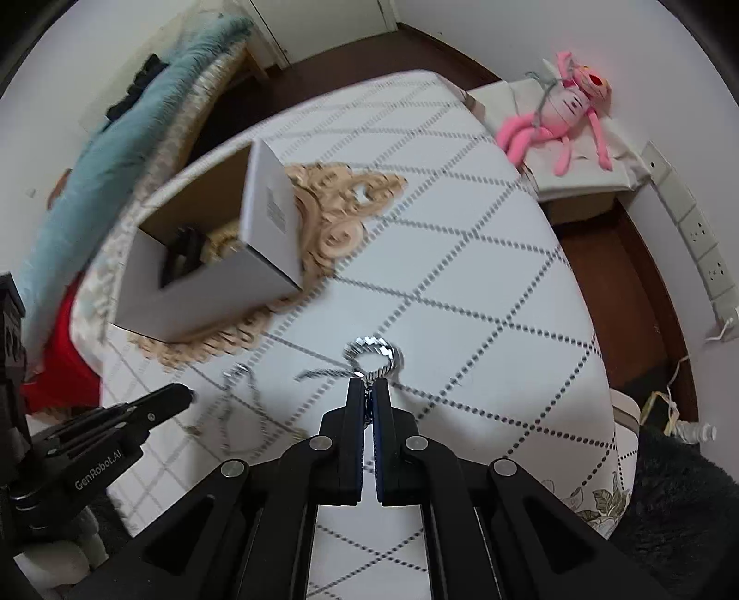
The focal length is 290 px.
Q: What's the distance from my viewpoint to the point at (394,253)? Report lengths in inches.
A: 8.0
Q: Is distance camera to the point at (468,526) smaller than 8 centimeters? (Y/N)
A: Y.
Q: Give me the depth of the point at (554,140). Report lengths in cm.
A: 48.8
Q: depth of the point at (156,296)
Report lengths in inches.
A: 6.7
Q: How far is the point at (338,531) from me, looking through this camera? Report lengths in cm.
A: 15.1
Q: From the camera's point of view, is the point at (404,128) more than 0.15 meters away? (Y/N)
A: Y.
